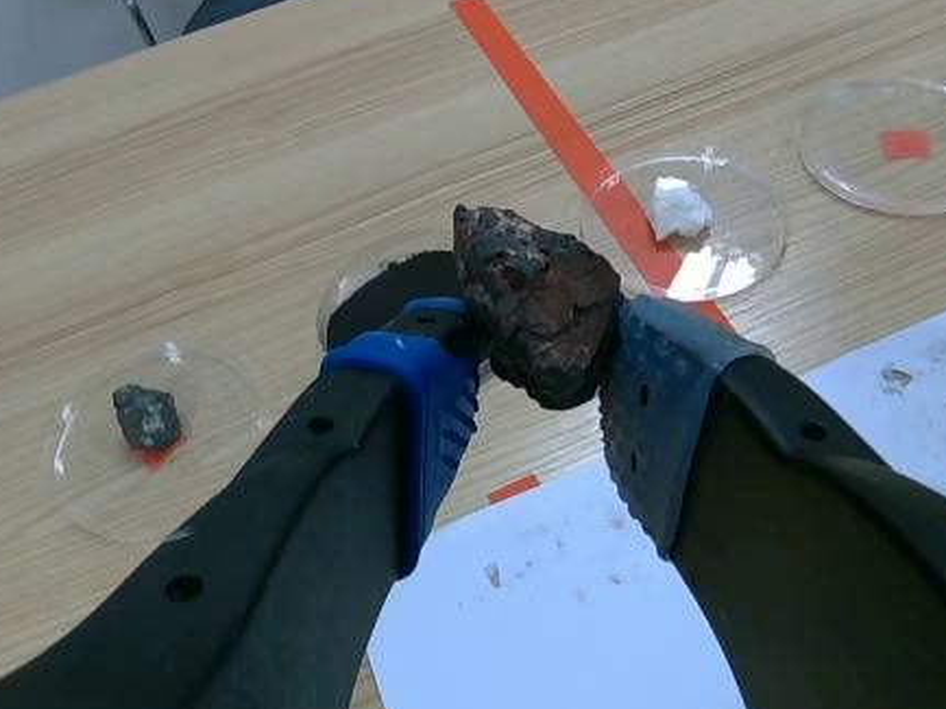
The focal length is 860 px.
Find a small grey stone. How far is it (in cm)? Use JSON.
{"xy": [147, 417], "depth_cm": 34.6}
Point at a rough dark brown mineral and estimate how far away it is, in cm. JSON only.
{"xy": [537, 302], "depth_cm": 13.4}
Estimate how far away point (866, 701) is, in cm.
8.5
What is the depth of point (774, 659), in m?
0.10
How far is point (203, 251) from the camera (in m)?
0.42
